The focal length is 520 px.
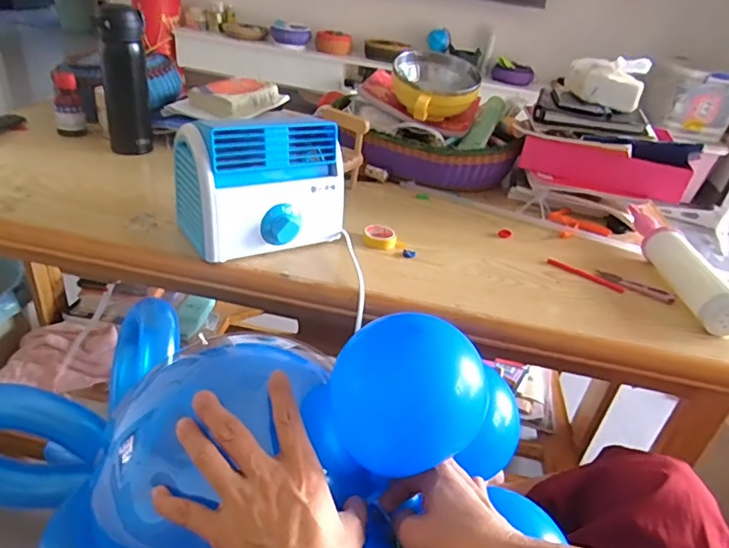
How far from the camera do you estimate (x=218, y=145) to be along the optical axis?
563 mm

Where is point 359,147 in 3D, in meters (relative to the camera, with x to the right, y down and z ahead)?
(-0.007, -0.202, 0.827)

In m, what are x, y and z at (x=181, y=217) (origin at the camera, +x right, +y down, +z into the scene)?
(-0.235, -0.073, 0.665)

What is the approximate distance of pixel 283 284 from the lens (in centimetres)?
61.4

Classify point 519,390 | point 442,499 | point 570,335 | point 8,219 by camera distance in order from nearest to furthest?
point 442,499
point 570,335
point 8,219
point 519,390

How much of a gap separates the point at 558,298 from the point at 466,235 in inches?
7.14

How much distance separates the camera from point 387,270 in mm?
654

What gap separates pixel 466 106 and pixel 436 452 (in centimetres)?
69.2

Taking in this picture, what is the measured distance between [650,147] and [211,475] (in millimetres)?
793

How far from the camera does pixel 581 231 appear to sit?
32.06 inches

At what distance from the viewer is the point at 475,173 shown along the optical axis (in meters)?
0.875

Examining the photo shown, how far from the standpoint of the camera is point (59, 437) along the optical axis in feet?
1.606

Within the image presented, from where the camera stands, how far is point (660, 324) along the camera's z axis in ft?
2.069

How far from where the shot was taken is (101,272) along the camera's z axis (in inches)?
25.66

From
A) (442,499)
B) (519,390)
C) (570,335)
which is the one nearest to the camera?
(442,499)

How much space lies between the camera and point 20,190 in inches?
27.99

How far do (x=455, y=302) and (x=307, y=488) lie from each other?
1.135 feet

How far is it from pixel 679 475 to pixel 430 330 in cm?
30.3

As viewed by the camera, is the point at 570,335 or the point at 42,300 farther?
the point at 42,300

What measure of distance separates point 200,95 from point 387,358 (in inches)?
30.02

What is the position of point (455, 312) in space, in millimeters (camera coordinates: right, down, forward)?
(105, 44, 596)

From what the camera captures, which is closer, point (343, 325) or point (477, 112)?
point (343, 325)

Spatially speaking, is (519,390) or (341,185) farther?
(519,390)
